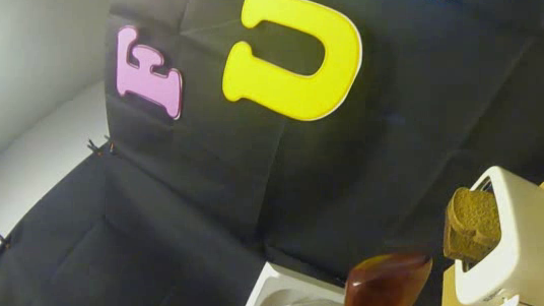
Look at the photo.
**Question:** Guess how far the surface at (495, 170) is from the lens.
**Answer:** It's 15.1 in away.

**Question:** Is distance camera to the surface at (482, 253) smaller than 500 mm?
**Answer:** Yes

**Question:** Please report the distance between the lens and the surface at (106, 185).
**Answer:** Estimated at 50.4 in.

